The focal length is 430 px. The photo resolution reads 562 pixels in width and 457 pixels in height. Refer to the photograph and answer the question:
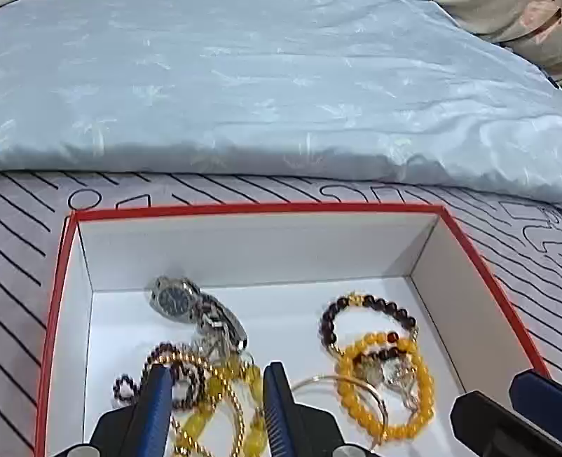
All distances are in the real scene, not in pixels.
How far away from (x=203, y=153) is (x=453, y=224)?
0.648 feet

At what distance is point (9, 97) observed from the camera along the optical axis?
351mm

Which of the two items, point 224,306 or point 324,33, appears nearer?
point 224,306

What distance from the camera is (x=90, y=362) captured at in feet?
0.694

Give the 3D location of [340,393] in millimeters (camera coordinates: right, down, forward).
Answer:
(35, 90, 225)

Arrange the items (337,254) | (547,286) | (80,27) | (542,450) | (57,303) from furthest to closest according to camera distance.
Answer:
(80,27) > (547,286) > (337,254) > (57,303) > (542,450)

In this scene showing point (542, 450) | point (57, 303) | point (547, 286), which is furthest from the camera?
point (547, 286)

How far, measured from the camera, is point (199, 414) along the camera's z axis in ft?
0.643

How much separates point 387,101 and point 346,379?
34.3 centimetres

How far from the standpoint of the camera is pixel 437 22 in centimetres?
97.5

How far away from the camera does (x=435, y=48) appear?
30.98 inches

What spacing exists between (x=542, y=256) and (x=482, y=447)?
313mm

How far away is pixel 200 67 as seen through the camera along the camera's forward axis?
1.498 feet

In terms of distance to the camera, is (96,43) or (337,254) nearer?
(337,254)

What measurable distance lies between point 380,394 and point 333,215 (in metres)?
0.107

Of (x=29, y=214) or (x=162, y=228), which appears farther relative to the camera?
(x=29, y=214)

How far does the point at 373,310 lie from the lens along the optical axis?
0.276 metres

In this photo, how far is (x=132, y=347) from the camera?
225 mm

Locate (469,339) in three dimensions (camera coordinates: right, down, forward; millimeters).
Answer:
(118, 65, 242)

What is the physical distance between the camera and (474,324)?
240 mm

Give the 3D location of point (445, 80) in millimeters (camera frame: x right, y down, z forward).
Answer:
(259, -229, 608)

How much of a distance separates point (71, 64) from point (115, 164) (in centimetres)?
19.4

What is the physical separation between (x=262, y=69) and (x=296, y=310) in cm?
31.8
